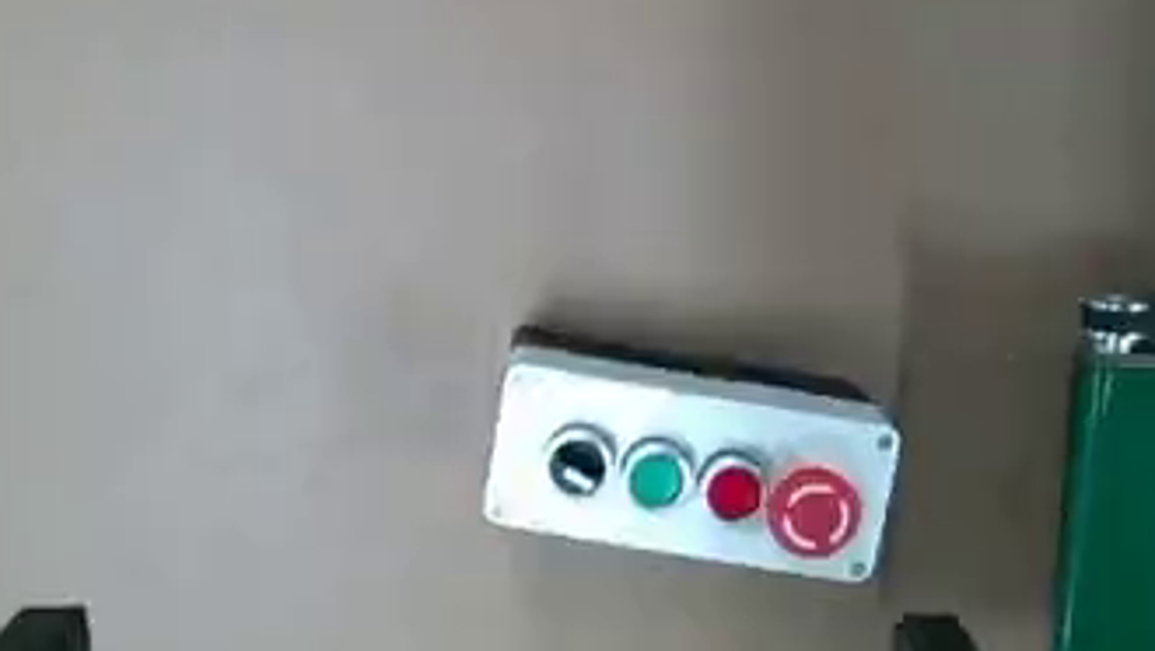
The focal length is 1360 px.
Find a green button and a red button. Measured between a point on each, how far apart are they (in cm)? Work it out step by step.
Green button: pixel (656, 474), depth ≈ 56.6 cm
Red button: pixel (813, 509), depth ≈ 56.0 cm
Offset in the image plane ≈ 6.6 cm
Depth offset = 56.6 - 56.0 = 0.6 cm
Distance = √(offset in the image plane² + depth offset²) = √(6.6² + 0.6²) = 6.6 cm
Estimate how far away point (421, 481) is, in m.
0.644
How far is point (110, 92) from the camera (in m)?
0.617
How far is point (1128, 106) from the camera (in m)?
0.625
